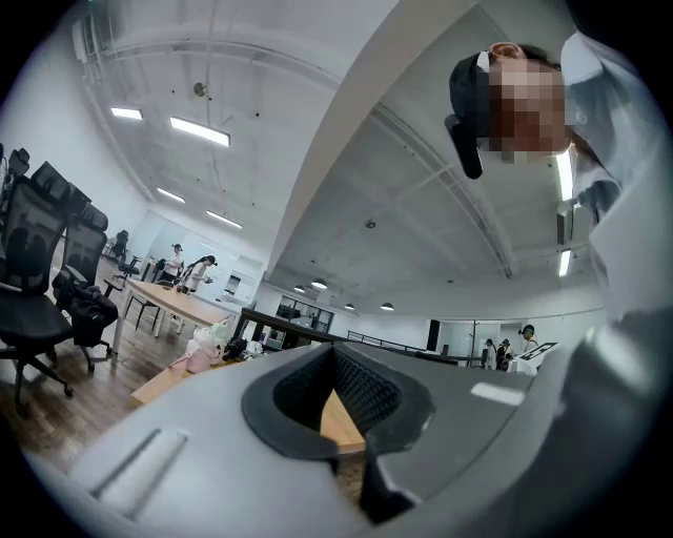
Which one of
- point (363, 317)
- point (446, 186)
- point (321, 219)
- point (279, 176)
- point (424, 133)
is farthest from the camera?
point (363, 317)

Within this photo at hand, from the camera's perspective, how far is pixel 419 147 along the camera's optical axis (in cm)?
166.9

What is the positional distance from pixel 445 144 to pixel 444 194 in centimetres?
100.4

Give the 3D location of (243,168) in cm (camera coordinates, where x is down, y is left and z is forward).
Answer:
(-230.5, 210.2, 311.4)

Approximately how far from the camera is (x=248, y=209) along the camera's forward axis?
479.9cm

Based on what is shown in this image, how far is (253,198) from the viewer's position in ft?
13.55

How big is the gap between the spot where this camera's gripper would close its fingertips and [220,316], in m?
2.02

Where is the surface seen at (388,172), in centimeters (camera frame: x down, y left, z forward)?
(-156.0, -94.5, 234.8)

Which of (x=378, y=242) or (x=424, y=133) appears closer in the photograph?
(x=424, y=133)

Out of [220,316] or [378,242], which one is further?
[378,242]

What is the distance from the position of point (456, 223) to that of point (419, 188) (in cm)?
122.8

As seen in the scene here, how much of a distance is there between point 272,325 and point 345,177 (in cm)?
270.4

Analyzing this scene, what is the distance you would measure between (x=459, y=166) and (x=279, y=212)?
14.653ft

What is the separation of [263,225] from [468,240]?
6.33 metres

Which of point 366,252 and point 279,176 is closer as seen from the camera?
point 279,176

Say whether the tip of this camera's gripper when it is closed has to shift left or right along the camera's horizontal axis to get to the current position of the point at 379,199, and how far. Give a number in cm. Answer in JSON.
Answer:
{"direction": "right", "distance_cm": 92.5}

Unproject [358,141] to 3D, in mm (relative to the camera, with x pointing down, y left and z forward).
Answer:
(-1875, -389, 2003)

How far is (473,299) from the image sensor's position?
4.44 m

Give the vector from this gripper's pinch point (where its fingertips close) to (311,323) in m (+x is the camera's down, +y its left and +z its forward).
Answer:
(2.603, 0.947, 6.875)

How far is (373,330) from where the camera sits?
22.124 feet

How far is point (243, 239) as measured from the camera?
5253 millimetres

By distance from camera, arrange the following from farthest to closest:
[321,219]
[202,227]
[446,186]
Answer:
[202,227] → [321,219] → [446,186]

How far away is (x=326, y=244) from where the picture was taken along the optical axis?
16.455 feet

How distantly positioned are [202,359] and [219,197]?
5815 mm

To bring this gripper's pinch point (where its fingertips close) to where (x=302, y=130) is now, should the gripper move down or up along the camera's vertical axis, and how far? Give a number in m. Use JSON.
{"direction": "up", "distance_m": 2.233}

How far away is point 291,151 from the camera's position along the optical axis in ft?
8.21

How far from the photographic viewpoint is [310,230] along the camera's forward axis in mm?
4630
